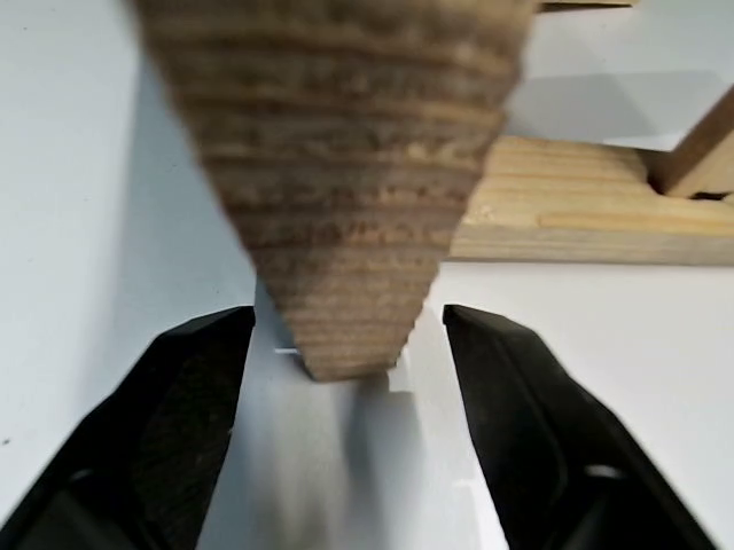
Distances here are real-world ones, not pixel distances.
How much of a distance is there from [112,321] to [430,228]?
0.11 metres

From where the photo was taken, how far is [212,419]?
2.99 inches

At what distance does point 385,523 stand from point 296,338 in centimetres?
5.8

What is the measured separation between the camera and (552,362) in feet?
0.21

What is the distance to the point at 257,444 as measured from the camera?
102 mm

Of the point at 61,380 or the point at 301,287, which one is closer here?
the point at 301,287

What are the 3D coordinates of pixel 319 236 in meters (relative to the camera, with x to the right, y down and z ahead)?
(-0.007, -0.010, 0.059)

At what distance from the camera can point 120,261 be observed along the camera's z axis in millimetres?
119

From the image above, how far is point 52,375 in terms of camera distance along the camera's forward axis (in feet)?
0.34

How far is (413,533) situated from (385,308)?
65mm

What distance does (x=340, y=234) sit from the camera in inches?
2.32

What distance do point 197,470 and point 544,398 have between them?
6.7 cm

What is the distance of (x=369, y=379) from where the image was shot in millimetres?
112

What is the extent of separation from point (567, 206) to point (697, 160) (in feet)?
0.13

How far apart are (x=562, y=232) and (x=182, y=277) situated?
126mm

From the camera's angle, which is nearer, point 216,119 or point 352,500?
point 216,119

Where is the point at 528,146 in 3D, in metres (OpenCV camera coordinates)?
(0.058, -0.051, 0.120)

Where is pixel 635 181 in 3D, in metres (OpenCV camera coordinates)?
(0.093, -0.038, 0.117)

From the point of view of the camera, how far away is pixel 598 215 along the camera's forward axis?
0.365 ft

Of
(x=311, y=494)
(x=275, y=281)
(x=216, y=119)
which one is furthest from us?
(x=311, y=494)

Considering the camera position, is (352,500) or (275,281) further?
(352,500)

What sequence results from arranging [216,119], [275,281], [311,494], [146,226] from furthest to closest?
[146,226]
[311,494]
[275,281]
[216,119]

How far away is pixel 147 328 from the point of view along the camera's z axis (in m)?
0.11
